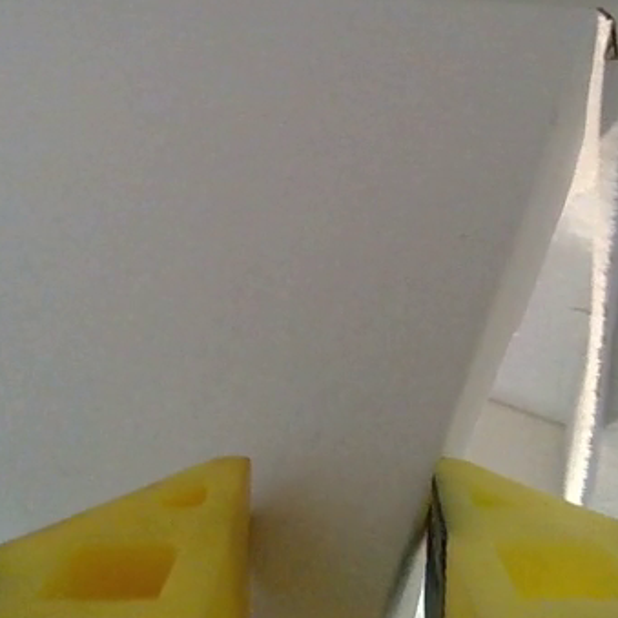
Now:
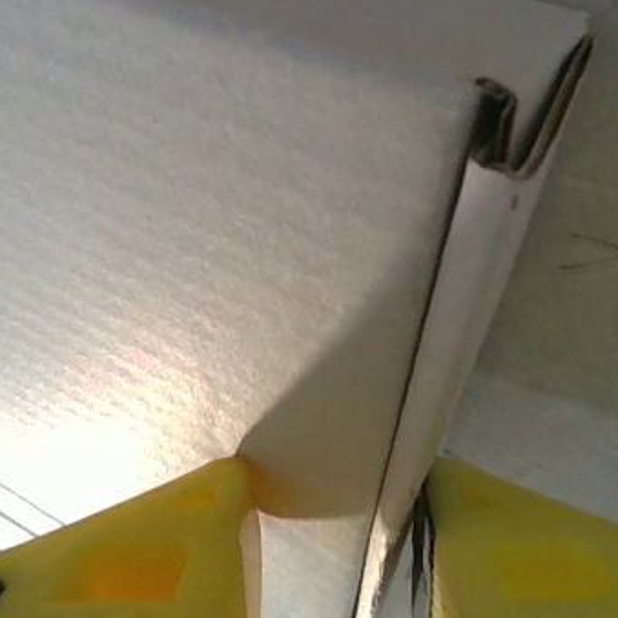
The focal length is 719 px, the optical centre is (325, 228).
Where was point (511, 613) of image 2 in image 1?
on the gripper
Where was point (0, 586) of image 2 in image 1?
on the gripper
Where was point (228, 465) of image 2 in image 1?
on the gripper
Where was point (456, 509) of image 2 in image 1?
on the gripper
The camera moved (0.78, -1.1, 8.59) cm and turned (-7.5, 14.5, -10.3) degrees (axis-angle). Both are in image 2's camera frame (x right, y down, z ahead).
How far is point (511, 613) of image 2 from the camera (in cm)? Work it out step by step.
In image 1: it moves with the camera, so can't triangulate
Depth by eye ≈ 5.8 cm
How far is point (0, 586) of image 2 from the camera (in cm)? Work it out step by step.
In image 1: it moves with the camera, so can't triangulate
Depth by eye ≈ 6.2 cm
